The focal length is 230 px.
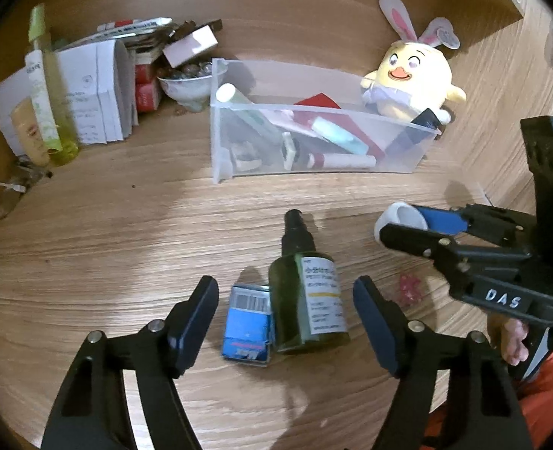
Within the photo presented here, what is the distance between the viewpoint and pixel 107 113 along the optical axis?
193 millimetres

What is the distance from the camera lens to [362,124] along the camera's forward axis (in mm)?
189

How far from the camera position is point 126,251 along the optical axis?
0.494ft

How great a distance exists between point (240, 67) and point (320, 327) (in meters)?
0.303

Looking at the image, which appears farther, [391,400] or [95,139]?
[95,139]

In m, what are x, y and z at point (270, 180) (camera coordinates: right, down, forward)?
(-0.006, -0.043, 0.219)

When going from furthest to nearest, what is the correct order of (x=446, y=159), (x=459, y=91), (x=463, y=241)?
1. (x=446, y=159)
2. (x=459, y=91)
3. (x=463, y=241)

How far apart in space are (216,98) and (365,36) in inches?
15.27

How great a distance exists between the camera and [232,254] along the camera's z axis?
165 millimetres

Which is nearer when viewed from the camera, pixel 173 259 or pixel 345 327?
pixel 345 327

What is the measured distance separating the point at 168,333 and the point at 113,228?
0.138 meters

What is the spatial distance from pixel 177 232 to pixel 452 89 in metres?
0.441

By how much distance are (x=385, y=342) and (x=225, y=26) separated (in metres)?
0.433

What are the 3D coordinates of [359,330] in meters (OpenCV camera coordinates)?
(0.056, 0.073, 0.139)

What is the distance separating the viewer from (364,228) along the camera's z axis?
19.8cm

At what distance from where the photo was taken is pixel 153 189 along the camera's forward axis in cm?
19.2

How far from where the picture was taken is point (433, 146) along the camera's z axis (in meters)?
0.355

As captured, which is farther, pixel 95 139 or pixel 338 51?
pixel 338 51

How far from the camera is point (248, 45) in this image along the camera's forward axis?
11.99 inches

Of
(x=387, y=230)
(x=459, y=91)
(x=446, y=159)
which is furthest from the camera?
(x=446, y=159)

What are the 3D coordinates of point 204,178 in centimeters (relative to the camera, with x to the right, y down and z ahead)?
(-6.8, -4.3, 20.8)

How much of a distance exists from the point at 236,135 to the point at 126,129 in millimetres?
175

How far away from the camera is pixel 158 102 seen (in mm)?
276
